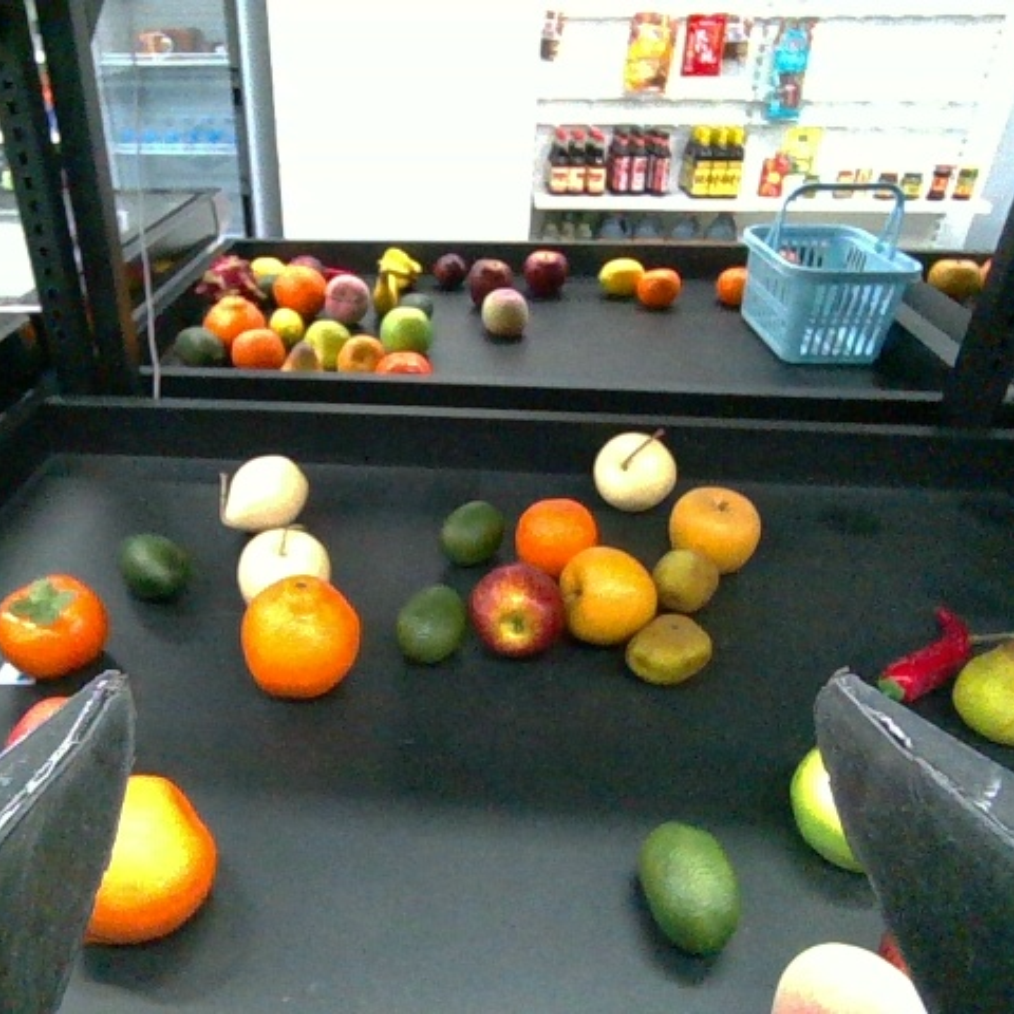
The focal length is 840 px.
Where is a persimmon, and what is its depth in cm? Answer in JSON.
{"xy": [51, 622], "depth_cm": 67.6}
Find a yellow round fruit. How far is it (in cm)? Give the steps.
Position in the image: (605, 594)
Edge pixels: (600, 545), (618, 642)
Size in the image = √((618 - 600)² + (642 - 545)²) = 99 px
Physical size ≈ 8.8 cm
Depth = focal length × physical size / size in the image = 840 × 8.8 / 99 = 74.7 cm
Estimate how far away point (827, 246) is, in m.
1.547
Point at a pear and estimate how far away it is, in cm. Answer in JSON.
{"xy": [1008, 687], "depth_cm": 62.3}
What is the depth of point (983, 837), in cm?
7.4
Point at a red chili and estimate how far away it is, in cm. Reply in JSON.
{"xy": [928, 658], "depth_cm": 69.2}
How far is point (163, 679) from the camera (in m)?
0.709
